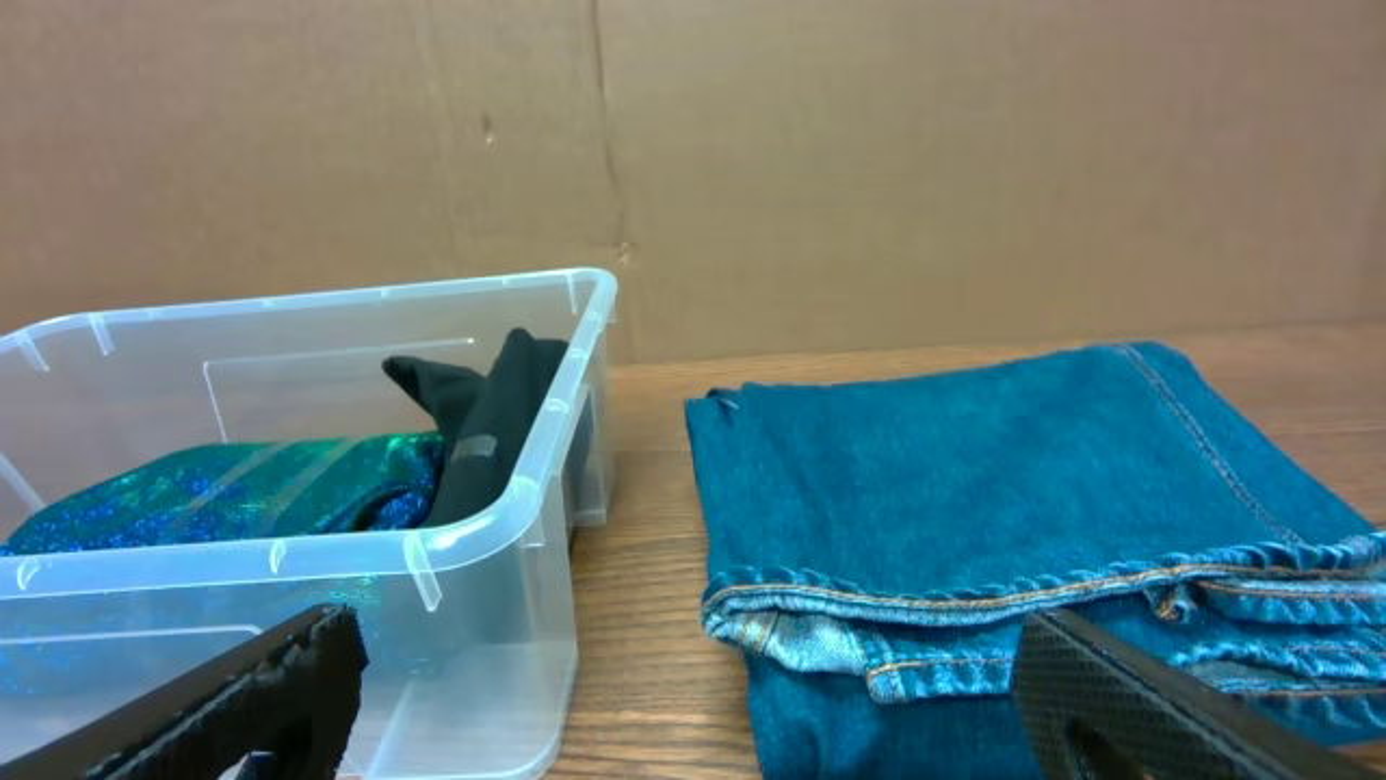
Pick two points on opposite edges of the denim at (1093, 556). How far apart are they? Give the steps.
Real size ≈ 26.1 cm
Endpoints: (705, 599), (1370, 526)
Size in the image = sqrt((1370 - 705)^2 + (599 - 526)^2) = 669 px
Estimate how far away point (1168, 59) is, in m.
0.52
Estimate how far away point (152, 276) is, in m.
0.65
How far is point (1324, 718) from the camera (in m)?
0.24
